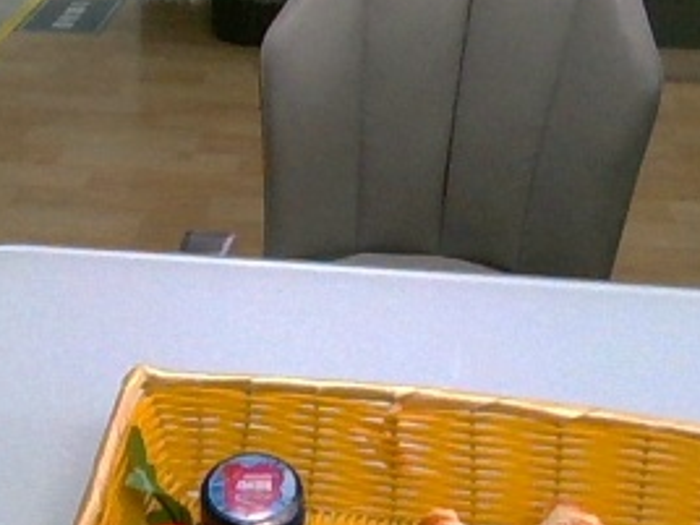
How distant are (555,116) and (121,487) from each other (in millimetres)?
686

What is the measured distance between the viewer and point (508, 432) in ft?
1.872

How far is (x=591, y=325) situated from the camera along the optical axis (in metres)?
0.802

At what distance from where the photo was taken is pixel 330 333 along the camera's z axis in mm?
769

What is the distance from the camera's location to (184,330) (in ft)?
2.498

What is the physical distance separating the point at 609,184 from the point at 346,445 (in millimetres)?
573

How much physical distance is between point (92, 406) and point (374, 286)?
0.255 m

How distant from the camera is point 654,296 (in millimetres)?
845

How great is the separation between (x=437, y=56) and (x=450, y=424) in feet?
1.952

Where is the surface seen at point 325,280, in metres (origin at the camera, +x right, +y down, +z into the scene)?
(-0.021, 0.015, 0.834)

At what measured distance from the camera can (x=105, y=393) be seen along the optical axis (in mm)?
688

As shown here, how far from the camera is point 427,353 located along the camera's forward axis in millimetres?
752

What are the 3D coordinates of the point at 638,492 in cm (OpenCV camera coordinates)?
(15.6, 12.5, 57.4)

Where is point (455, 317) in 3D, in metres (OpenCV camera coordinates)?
(0.079, 0.042, 0.798)

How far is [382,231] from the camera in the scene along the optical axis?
45.91 inches

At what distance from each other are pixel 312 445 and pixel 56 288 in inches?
12.71

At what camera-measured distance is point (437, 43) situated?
1.080 m

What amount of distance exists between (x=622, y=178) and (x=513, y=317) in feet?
1.022
